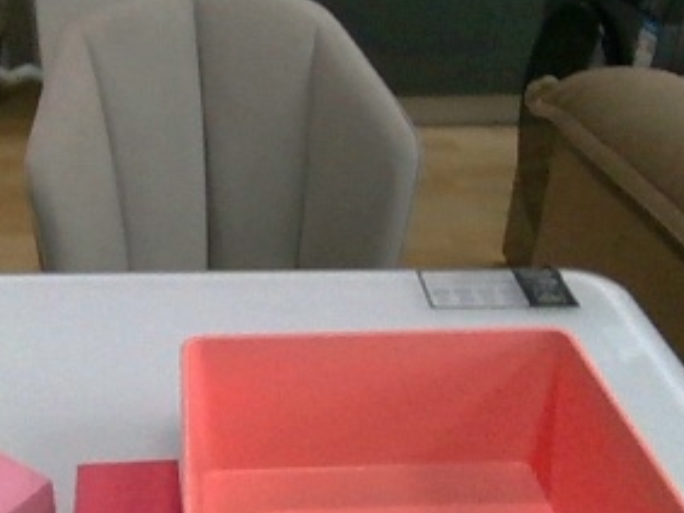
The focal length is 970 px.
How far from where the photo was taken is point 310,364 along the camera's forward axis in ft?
2.005

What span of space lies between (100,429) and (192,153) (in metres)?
0.470

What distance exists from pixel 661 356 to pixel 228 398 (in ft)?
1.322

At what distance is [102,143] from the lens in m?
1.038

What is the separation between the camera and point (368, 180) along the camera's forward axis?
1078mm

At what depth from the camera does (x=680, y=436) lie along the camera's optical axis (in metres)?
0.727

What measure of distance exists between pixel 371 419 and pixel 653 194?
91.7 cm

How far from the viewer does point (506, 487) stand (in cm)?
64.6

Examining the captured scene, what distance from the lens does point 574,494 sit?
1.971ft

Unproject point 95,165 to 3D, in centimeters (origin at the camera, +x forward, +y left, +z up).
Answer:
(102.4, 26.4, 9.7)

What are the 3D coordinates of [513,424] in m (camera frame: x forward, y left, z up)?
(0.654, -0.112, -0.113)

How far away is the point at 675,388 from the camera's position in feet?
2.589

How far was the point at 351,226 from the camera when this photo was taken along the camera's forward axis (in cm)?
109.4

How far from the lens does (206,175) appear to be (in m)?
1.095

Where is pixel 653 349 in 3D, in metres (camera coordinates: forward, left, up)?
(0.846, -0.257, -0.080)

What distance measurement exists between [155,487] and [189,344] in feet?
0.319

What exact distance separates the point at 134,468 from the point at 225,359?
0.310ft
